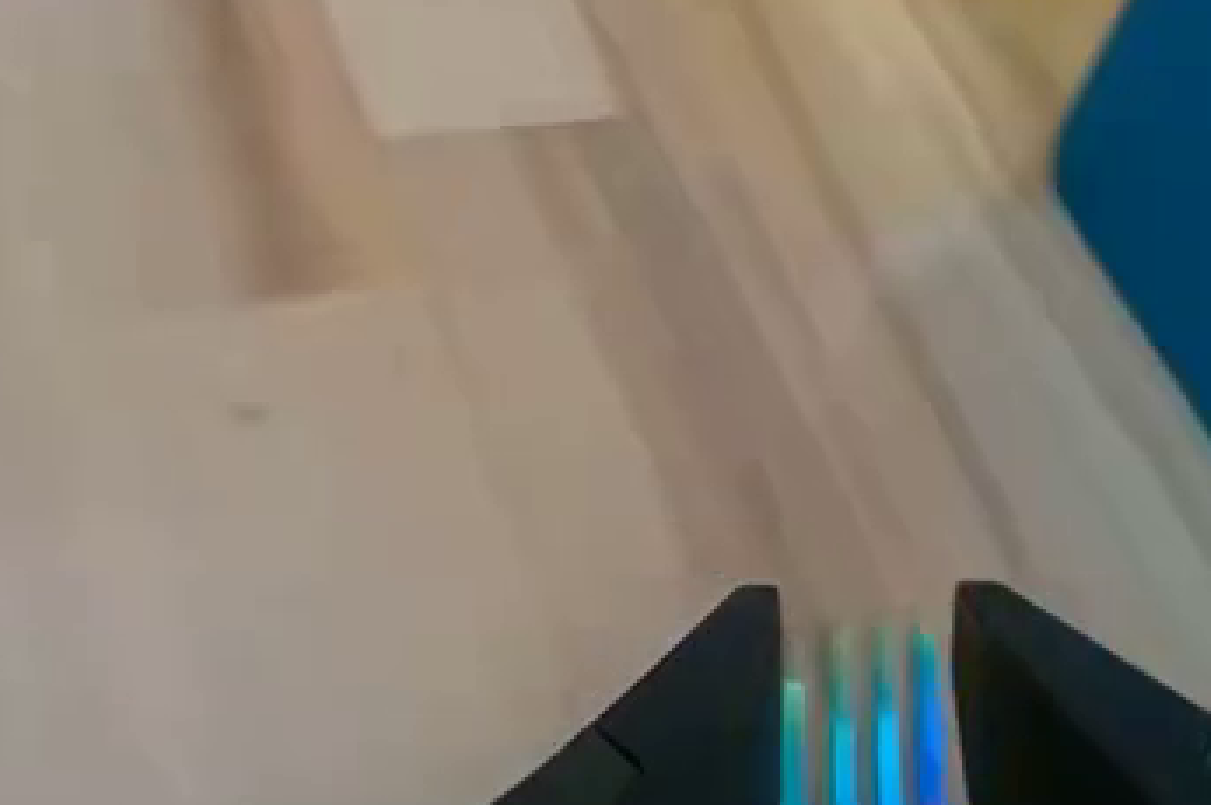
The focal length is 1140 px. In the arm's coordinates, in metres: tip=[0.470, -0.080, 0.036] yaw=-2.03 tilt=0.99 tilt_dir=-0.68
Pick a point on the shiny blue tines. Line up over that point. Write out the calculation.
Shiny blue tines: pixel (873, 712)
Spot straight below the gripper: (753, 752)
Error right in the picture ≈ 0.016 m
Error up in the picture ≈ 0.007 m
Picture right, in the arm's axes = (cos(yaw), sin(yaw)) = (cos(-2.03), sin(-2.03)) = (-0.443, -0.896)
Picture up, in the arm's axes = (-sin(yaw), cos(yaw)) = (0.896, -0.443)
Move = error right · picture right + error up · picture up = 0.016 · (-0.443, -0.896) + 0.007 · (0.896, -0.443) = (-0.001, -0.017) m
New position = tip + move = (0.470, -0.080) + (-0.001, -0.017) = (0.469, -0.097) m
Length of the move = √((-0.001)² + (-0.017)²) = 0.017 m
Lined up to begin with (within 0.02 m)? 0.017 < 0.02, so yes
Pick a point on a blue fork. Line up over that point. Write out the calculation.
Blue fork: pixel (873, 792)
Spot straight below the gripper: (753, 752)
Error right in the picture ≈ 0.015 m
Error up in the picture ≈ -0.005 m
Picture right, in the arm's axes = (cos(yaw), sin(yaw)) = (cos(-2.03), sin(-2.03)) = (-0.443, -0.896)
Picture up, in the arm's axes = (-sin(yaw), cos(yaw)) = (0.896, -0.443)
Move = error right · picture right + error up · picture up = 0.015 · (-0.443, -0.896) + (-0.005) · (0.896, -0.443) = (-0.011, -0.011) m
New position = tip + move = (0.470, -0.080) + (-0.011, -0.011) = (0.459, -0.091) m
Length of the move = √((-0.011)² + (-0.011)²) = 0.016 m
Lined up to begin with (within 0.02 m)? 0.016 < 0.02, so yes
